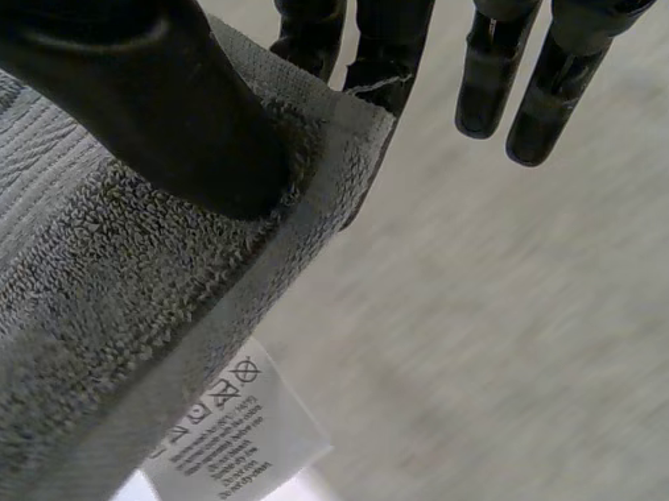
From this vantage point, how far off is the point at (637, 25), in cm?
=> roughly 54.6 cm
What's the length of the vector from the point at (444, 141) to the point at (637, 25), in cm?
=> roughly 22.3 cm
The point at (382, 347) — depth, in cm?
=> roughly 61.0 cm
